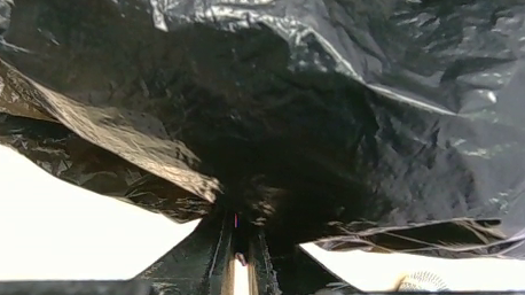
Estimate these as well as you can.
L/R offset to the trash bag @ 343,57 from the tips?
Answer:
2.0cm to the right, approximately.
